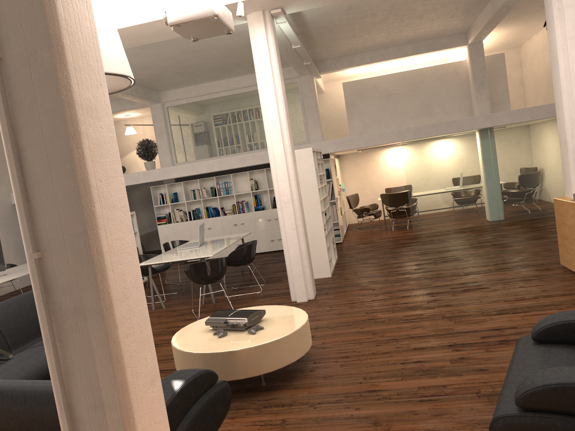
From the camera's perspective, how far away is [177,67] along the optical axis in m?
12.6

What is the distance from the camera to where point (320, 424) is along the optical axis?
446cm

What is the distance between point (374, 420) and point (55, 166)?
344cm

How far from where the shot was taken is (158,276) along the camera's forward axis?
13.8 meters

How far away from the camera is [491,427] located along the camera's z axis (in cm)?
315

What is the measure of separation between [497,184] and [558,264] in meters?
5.38

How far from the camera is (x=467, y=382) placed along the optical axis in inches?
190

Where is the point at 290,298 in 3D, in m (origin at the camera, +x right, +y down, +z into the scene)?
(0.05, 1.52, 9.12)

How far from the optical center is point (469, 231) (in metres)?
13.2

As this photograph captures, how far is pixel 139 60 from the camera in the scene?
11448mm

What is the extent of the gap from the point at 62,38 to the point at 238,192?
42.3 feet

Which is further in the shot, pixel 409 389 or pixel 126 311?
pixel 409 389

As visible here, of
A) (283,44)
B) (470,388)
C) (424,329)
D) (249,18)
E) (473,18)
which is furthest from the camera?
(473,18)

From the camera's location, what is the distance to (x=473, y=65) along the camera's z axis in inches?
544

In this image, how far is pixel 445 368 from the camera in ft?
17.0

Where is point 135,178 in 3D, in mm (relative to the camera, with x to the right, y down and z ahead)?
(-4553, -1115, 14873)

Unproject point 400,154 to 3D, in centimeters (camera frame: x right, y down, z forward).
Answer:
(414, -223, 1823)

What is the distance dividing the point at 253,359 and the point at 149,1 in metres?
5.90

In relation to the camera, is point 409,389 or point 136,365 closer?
point 136,365

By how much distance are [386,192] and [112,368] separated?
16.0 m

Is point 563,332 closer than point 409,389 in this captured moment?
Yes

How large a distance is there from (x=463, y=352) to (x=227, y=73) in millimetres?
10914

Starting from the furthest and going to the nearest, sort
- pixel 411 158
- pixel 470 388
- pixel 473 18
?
pixel 411 158
pixel 473 18
pixel 470 388
